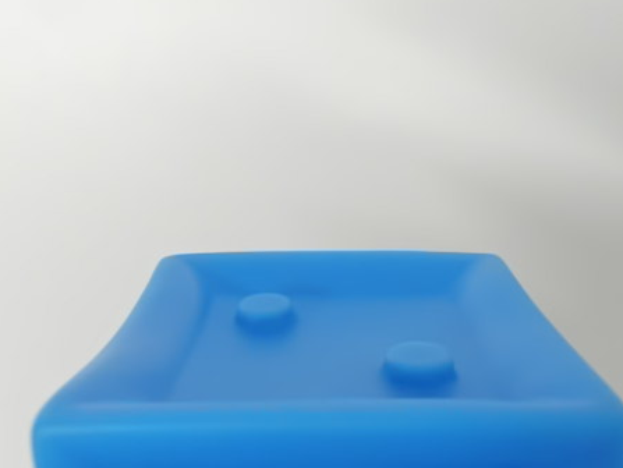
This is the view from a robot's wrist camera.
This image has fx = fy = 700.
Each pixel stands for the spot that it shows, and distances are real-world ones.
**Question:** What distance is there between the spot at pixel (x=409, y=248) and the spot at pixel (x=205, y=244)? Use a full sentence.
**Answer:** Measured point to point, the spot at pixel (x=409, y=248) and the spot at pixel (x=205, y=244) are 0.072 m apart.

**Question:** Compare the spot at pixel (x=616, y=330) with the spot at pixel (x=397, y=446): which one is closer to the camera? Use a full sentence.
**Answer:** Weighing the spot at pixel (x=616, y=330) against the spot at pixel (x=397, y=446) for camera distance, the nearer is the spot at pixel (x=397, y=446).

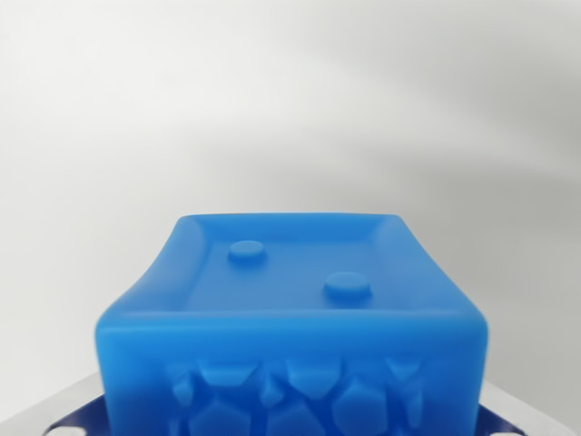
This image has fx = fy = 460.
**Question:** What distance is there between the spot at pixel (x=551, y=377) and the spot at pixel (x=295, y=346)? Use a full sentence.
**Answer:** Measured point to point, the spot at pixel (x=551, y=377) and the spot at pixel (x=295, y=346) are 0.272 m apart.

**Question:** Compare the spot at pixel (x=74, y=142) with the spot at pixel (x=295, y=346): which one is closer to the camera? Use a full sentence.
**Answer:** Weighing the spot at pixel (x=74, y=142) against the spot at pixel (x=295, y=346) for camera distance, the nearer is the spot at pixel (x=295, y=346).

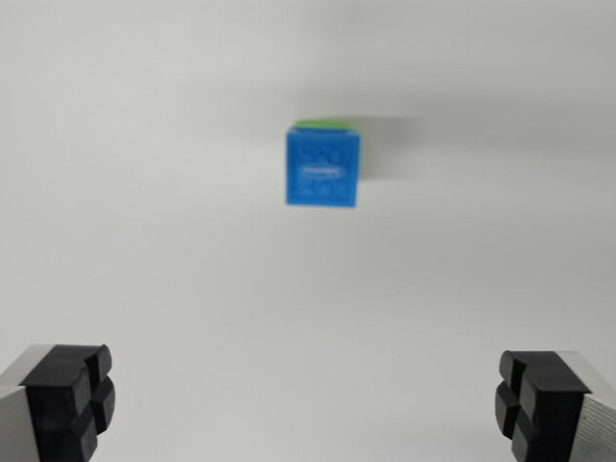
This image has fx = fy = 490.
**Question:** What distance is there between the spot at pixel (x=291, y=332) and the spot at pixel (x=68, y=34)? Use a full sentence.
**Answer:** Measured point to point, the spot at pixel (x=291, y=332) and the spot at pixel (x=68, y=34) are 0.348 m apart.

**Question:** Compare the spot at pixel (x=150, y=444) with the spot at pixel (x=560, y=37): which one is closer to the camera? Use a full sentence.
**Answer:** Weighing the spot at pixel (x=150, y=444) against the spot at pixel (x=560, y=37) for camera distance, the nearer is the spot at pixel (x=560, y=37).

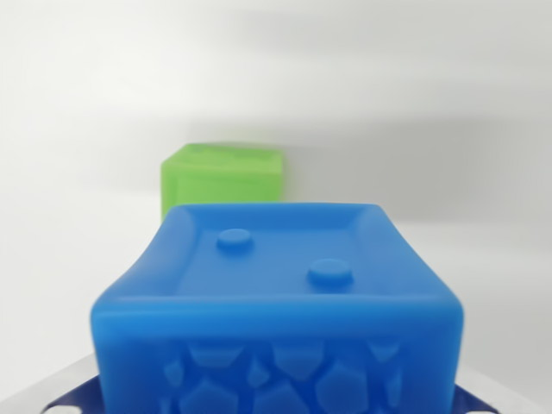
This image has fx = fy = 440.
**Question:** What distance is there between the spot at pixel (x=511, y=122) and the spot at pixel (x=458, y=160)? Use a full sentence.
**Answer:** Measured point to point, the spot at pixel (x=511, y=122) and the spot at pixel (x=458, y=160) are 0.033 m apart.

